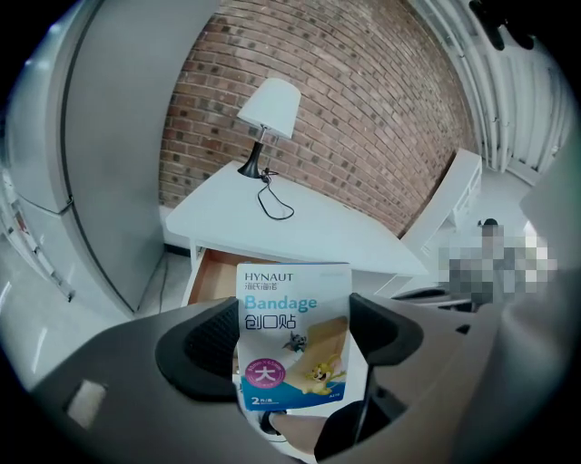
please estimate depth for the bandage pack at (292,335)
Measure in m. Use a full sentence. The bandage pack at (292,335) has a depth from the camera of 0.085 metres.
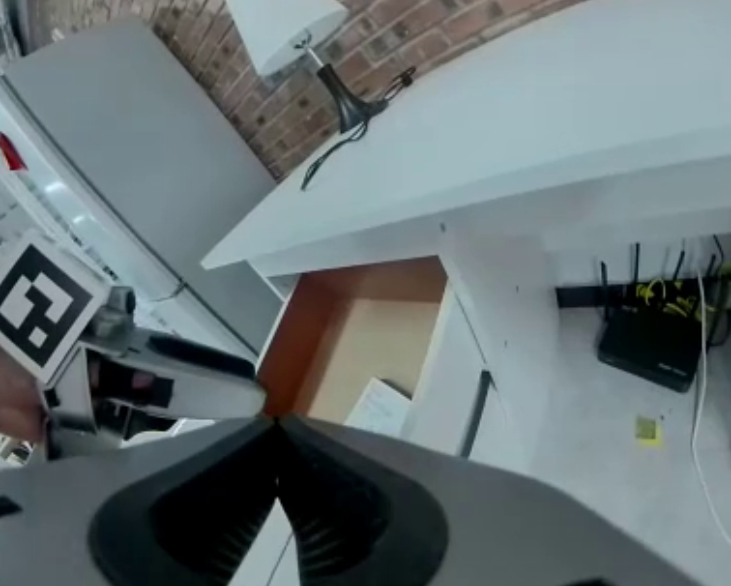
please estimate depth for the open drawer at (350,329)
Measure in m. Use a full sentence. The open drawer at (350,329) has a depth from the camera of 0.506 metres.
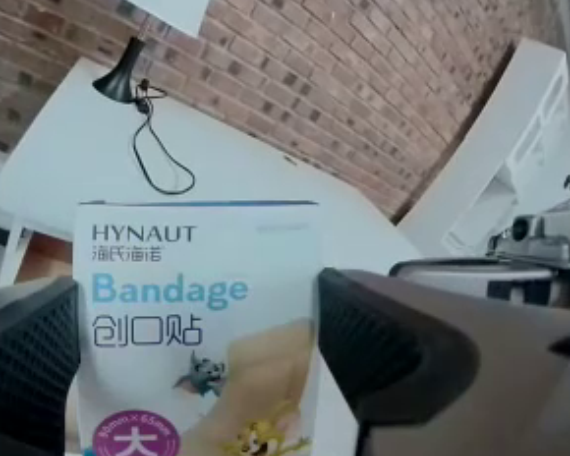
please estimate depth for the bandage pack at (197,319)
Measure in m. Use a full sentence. The bandage pack at (197,319) has a depth from the camera of 0.090 metres.
